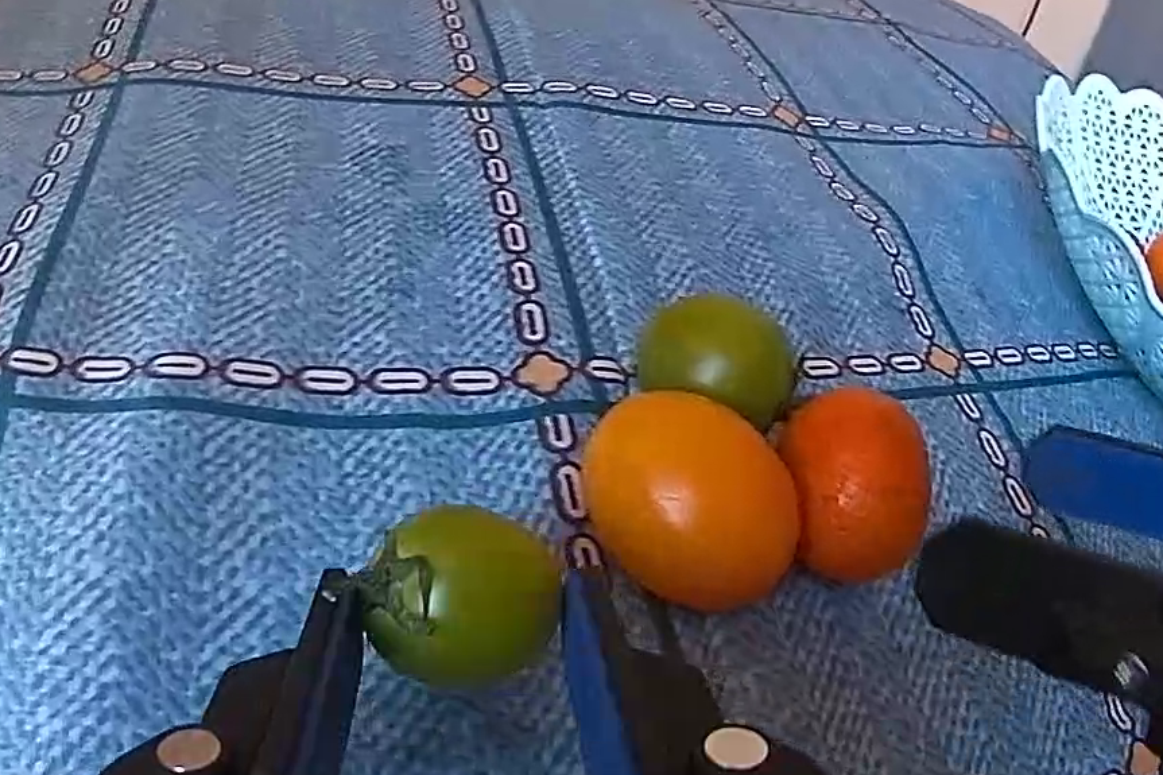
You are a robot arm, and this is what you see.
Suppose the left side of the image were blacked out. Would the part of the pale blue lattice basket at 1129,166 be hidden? no
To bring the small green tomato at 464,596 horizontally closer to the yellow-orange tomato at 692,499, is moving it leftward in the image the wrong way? yes
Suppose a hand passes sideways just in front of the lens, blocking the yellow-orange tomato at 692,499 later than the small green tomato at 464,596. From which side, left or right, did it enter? left
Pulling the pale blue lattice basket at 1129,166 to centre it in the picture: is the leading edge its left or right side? left
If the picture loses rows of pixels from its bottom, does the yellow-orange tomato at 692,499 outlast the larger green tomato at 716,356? no
